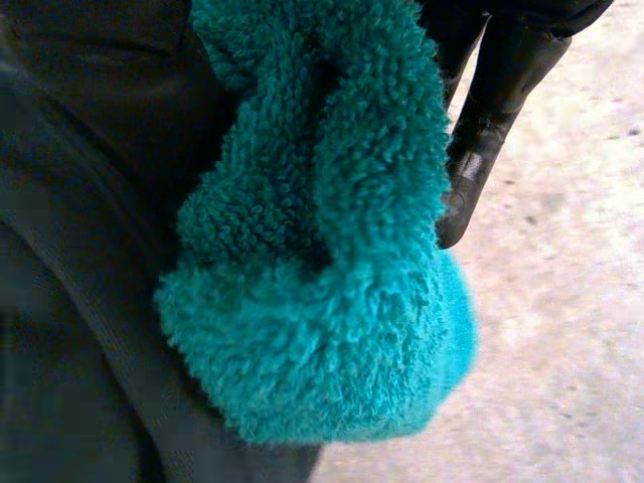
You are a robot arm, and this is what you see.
Along the camera's viewing axis, the surface at x=490, y=341 is 517 millimeters out.
From the viewpoint of this photo, the surface at x=550, y=265 is 485 millimeters away.
The surface at x=562, y=254 appears at a camera distance of 480 millimeters.
Along the camera's viewing axis, the surface at x=619, y=220 is 460 millimeters out.
Straight-line distance, the surface at x=562, y=254 to the surface at x=490, y=341: 142 millimeters.
The distance between the camera and the surface at x=443, y=468 comes out to 560 millimeters.
The image puts the surface at x=593, y=374 at a depth of 494 millimeters.
The depth of the surface at x=481, y=413 is 535 millimeters.
